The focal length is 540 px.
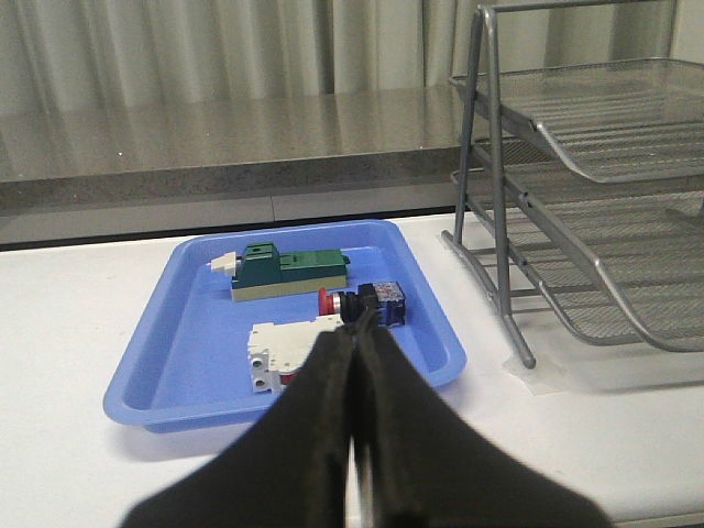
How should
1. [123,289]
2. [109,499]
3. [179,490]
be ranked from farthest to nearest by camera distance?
1. [123,289]
2. [109,499]
3. [179,490]

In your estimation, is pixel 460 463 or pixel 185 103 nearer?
pixel 460 463

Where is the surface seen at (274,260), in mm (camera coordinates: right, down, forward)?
(-79, 21, 542)

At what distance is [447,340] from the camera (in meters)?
0.417

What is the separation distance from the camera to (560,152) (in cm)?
36.4

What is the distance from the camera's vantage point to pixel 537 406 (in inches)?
15.28

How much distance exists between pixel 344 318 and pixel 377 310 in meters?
0.031

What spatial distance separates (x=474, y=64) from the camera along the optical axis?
0.494 metres

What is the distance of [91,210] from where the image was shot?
71.4 cm

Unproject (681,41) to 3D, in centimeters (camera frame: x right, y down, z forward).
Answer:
(74.9, -45.1, 123.8)

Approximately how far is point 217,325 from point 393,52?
2.883 feet

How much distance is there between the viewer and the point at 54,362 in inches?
18.92

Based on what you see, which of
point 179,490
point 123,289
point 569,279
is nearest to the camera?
point 179,490

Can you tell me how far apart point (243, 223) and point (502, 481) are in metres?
0.700

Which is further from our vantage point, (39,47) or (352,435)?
(39,47)

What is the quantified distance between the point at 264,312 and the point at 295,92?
81.2cm

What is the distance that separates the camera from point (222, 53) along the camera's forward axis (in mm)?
1200

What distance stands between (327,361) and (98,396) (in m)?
0.397

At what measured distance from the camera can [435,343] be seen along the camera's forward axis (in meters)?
0.428

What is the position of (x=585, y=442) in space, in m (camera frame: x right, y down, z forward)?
(0.151, 0.132, 0.353)

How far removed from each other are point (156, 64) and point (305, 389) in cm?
127.0

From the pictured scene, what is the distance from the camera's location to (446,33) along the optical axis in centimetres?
119.2

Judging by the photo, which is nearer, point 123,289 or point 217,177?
point 123,289
